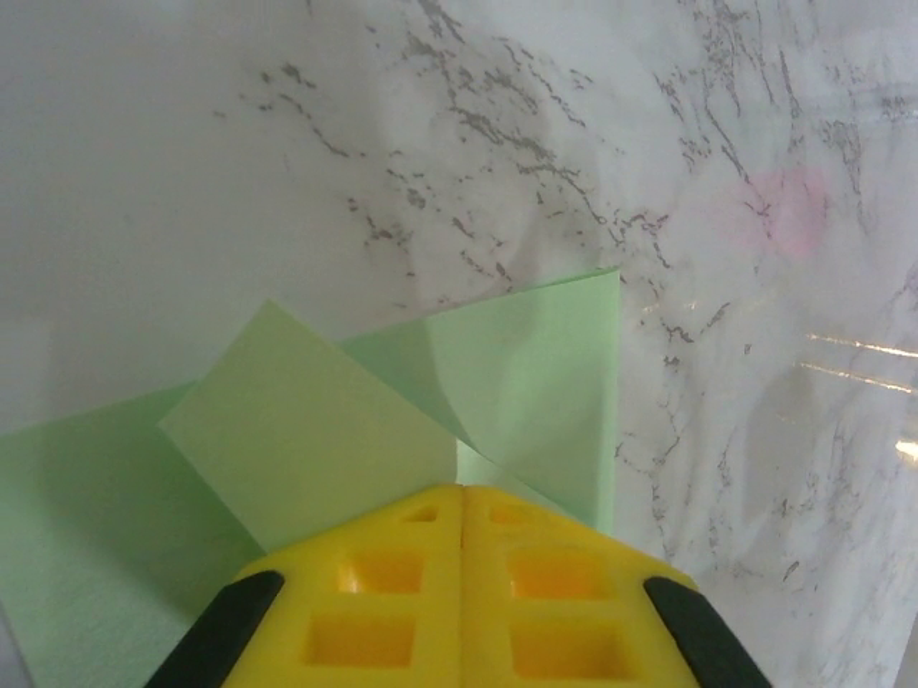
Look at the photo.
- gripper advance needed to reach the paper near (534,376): 15 millimetres
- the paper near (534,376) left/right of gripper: Right
